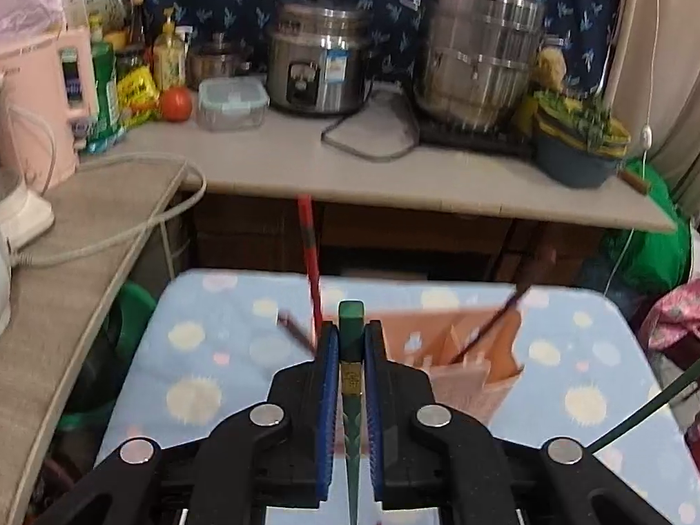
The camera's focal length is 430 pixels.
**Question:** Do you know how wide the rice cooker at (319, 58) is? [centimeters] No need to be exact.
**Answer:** Approx. 23cm

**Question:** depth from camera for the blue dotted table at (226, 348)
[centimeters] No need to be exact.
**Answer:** Approx. 47cm

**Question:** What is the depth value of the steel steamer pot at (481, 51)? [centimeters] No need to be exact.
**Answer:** Approx. 80cm

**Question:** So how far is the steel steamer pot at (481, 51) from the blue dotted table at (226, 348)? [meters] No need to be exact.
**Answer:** Approx. 0.73m

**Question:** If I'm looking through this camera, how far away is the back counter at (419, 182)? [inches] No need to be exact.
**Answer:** Approx. 31in

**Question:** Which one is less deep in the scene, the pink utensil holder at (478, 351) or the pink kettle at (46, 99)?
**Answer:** The pink utensil holder

